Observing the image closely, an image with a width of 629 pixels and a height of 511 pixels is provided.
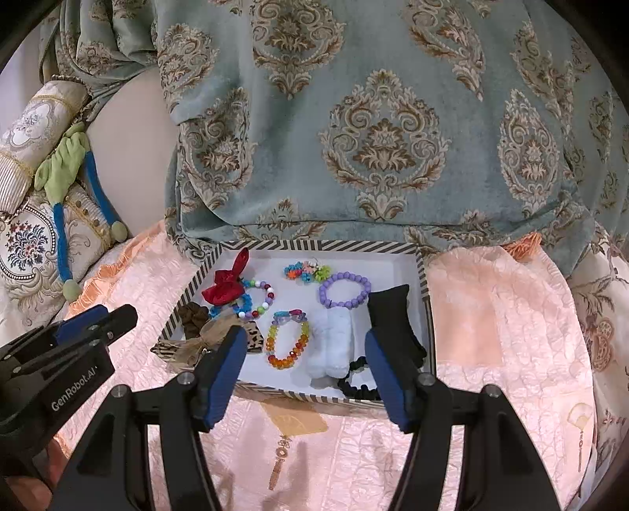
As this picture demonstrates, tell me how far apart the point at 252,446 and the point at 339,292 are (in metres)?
0.224

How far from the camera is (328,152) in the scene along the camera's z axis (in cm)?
36.5

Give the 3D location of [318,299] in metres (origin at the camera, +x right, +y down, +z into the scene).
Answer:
(0.019, 0.041, 0.324)

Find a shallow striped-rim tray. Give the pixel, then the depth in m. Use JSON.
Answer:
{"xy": [421, 275], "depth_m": 0.289}

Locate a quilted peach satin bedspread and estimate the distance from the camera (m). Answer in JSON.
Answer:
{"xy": [491, 315], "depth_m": 0.250}

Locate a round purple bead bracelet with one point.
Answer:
(345, 290)

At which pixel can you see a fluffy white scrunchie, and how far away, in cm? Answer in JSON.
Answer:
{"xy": [330, 346], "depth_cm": 22.7}

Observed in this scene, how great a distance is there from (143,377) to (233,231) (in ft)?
1.045

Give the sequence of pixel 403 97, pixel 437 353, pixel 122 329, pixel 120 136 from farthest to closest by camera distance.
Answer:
1. pixel 120 136
2. pixel 403 97
3. pixel 437 353
4. pixel 122 329

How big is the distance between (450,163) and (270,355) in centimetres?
38.8

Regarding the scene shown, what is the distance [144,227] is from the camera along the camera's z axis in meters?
0.662

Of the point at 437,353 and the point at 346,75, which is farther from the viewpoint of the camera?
the point at 346,75

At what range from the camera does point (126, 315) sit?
0.139m

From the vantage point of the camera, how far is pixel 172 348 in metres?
0.248

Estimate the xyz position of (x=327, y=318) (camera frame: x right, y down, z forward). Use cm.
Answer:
(2.5, 5.4, 25.6)

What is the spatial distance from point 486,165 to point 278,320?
40.8 centimetres

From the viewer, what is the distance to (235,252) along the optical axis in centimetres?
41.1

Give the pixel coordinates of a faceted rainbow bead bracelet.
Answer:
(287, 340)

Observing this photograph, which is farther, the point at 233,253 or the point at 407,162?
the point at 233,253

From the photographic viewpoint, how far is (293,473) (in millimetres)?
165

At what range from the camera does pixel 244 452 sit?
0.186m

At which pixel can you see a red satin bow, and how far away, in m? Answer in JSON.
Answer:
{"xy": [224, 289], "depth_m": 0.319}

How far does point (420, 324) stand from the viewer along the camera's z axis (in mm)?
261
